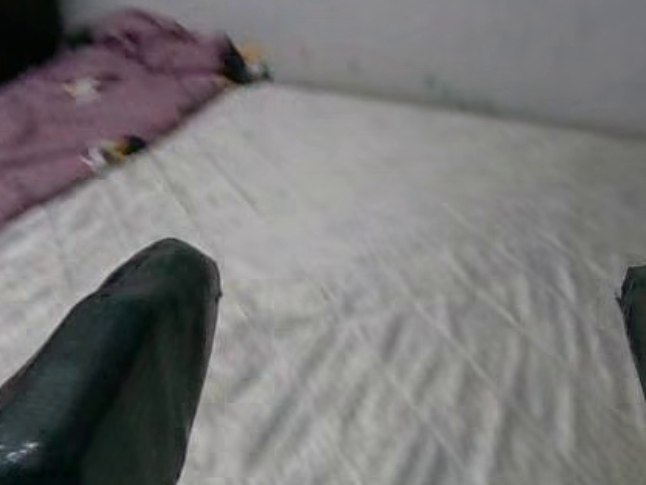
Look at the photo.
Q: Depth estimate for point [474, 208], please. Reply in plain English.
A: About 966 millimeters.
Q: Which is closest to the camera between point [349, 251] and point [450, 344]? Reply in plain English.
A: Point [450, 344] is in front.
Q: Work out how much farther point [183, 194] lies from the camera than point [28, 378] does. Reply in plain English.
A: Estimated 942 millimeters.
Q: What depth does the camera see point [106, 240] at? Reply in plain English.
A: Around 890 millimeters.
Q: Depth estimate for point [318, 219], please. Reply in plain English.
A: Close to 937 millimeters.
